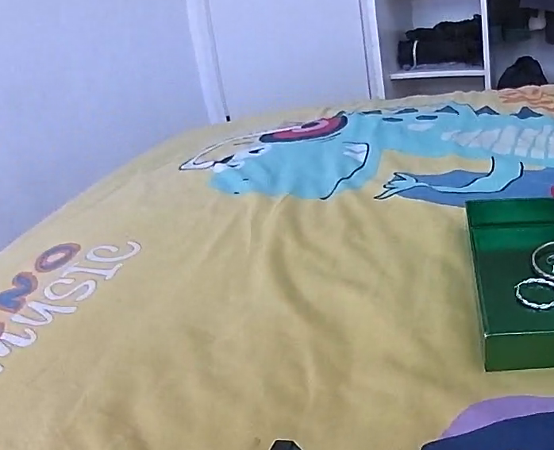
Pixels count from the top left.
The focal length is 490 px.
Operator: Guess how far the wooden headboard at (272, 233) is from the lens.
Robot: No wooden headboard in this image
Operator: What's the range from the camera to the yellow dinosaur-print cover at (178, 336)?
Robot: Around 44.6 centimetres
